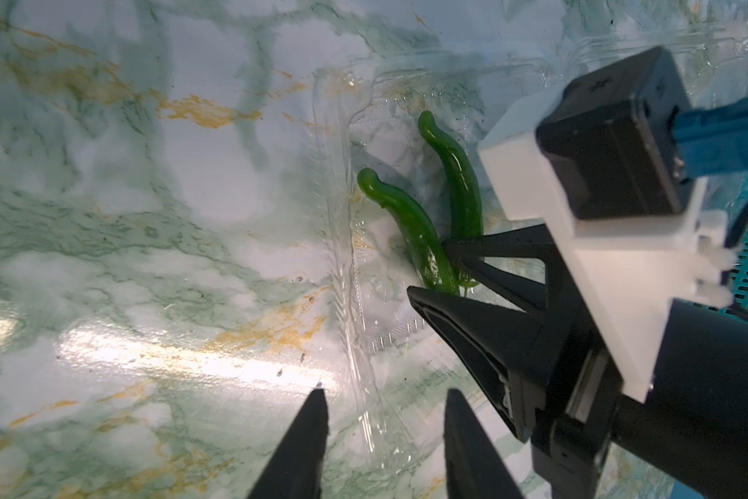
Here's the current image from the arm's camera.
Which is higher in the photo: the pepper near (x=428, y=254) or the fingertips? the pepper near (x=428, y=254)
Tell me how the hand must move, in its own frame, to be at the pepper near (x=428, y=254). right: 2.9 cm / down: 3.3 cm / forward: 11.5 cm
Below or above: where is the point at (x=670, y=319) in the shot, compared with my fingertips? above
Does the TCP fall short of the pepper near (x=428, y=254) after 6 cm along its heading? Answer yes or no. yes
